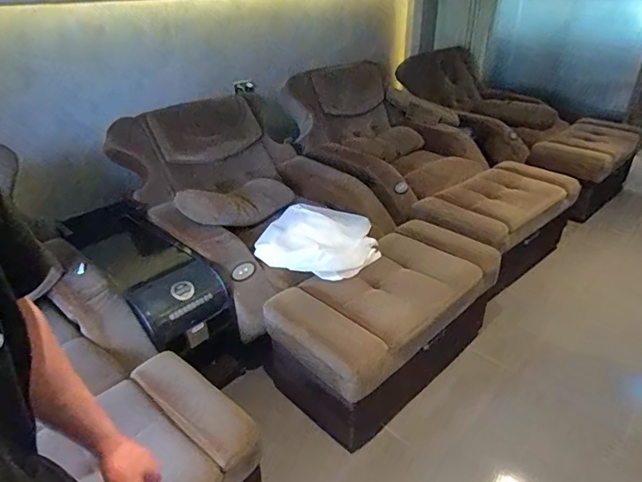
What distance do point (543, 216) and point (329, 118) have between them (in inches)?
52.60

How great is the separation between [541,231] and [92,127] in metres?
2.370

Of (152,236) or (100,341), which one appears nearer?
(100,341)

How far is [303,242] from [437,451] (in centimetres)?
95.3

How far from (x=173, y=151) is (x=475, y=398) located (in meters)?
1.742

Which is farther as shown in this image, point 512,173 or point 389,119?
point 389,119

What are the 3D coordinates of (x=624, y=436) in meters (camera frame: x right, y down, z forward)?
(1.116, 0.719, 1.620)

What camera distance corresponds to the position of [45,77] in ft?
7.203

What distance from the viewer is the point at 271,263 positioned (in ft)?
5.669

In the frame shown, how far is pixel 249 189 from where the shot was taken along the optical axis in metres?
2.058

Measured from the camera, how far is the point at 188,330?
1.525 meters

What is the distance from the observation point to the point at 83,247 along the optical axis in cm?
202.2

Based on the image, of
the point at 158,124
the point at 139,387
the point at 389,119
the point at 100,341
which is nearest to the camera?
the point at 139,387

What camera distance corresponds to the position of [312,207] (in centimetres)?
201.9

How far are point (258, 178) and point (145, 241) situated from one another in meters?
0.646

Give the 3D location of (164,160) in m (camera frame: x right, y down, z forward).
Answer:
(-0.751, -0.385, 2.108)

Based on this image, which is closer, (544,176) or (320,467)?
(320,467)

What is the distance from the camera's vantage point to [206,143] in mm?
2317

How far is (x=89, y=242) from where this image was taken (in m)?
2.060

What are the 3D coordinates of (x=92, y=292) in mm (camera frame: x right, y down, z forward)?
(-758, 170, 1458)

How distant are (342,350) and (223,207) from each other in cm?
87.0

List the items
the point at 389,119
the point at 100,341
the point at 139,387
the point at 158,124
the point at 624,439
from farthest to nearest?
1. the point at 389,119
2. the point at 158,124
3. the point at 624,439
4. the point at 100,341
5. the point at 139,387

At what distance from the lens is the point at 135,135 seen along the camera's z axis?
2128 millimetres
